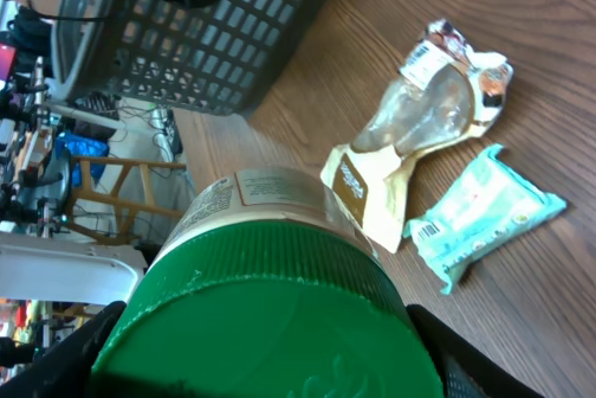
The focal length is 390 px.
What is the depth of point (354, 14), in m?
0.51
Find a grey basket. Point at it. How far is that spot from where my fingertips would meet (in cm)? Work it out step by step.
Where the fingertips would meet: at (276, 324), depth ≈ 9.5 cm
Grey basket: at (198, 59), depth ≈ 52.4 cm
Ahead = object depth - fingertip depth = 52.4 - 9.5 = 42.9 cm
Right of the fingertips ≈ -10.7 cm
Down from the fingertips ≈ -20.3 cm
Total distance = √(ahead² + right² + down²) = √(42.9² + (-10.7)² + (-20.3)²) = 48.7 cm
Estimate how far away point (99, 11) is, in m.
0.42
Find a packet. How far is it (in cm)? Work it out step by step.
Location: (494, 206)
Opposite edges: (420, 254), (524, 179)
Apparent size = √((524 - 420)² + (254 - 179)²) = 128 px
Actual size ≈ 10.9 cm
Depth = focal length × actual size / apparent size = 390 × 10.9 / 128 = 33.2 cm
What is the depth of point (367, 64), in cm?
48.1
